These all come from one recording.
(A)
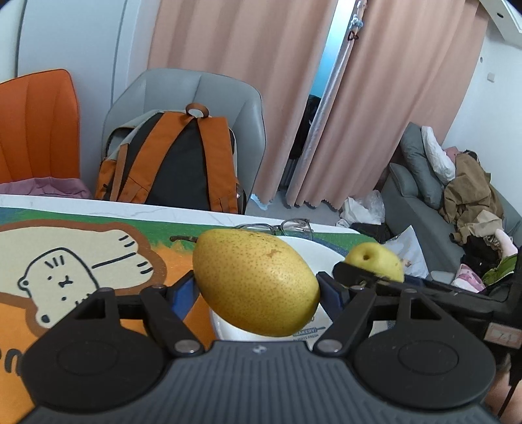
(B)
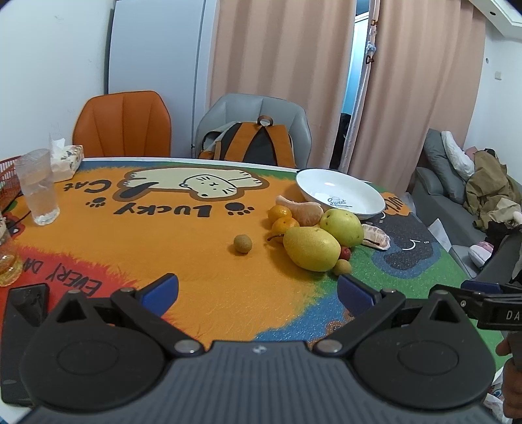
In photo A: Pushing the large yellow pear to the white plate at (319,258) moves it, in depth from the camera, farther
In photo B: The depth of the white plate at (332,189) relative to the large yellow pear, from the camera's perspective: farther.
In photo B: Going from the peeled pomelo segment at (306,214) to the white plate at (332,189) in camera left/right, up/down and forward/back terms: 3.9 inches to the right, 2.5 inches up and 6.6 inches forward.
